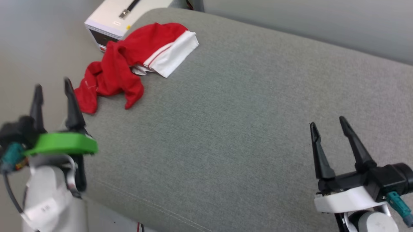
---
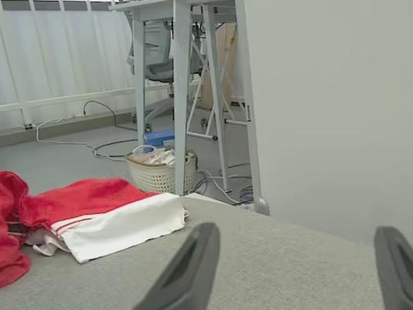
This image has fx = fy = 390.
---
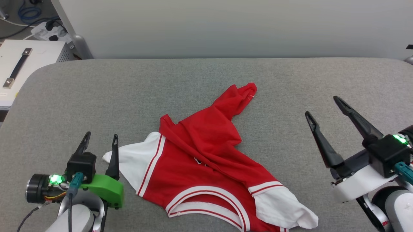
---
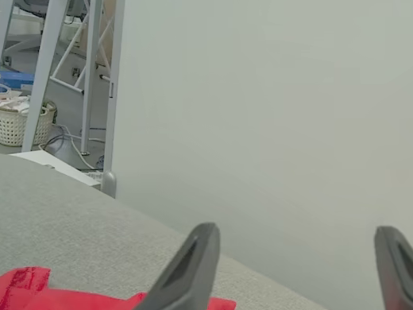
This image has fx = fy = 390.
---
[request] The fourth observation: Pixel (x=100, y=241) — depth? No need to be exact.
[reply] The depth is 0.5 m.
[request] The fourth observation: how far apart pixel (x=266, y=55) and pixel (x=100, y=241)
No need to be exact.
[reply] About 0.4 m apart.
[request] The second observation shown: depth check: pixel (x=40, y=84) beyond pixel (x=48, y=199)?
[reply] Yes.
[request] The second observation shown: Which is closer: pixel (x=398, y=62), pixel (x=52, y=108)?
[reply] Going with pixel (x=398, y=62).
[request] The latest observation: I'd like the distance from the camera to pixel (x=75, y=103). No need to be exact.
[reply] It's 2.3 m away.
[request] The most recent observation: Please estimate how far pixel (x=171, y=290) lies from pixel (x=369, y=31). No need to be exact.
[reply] Around 0.6 m.
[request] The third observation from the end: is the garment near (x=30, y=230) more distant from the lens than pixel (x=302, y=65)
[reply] No.
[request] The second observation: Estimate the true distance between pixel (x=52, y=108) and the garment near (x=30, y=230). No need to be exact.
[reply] Estimated: 2.8 m.
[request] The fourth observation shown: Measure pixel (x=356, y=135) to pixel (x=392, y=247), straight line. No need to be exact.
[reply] The distance is about 0.5 m.
